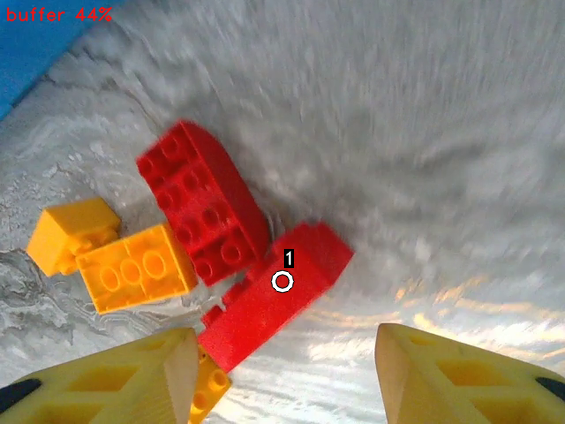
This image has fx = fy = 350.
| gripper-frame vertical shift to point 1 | 0.1 cm up |
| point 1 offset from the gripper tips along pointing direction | 2.6 cm |
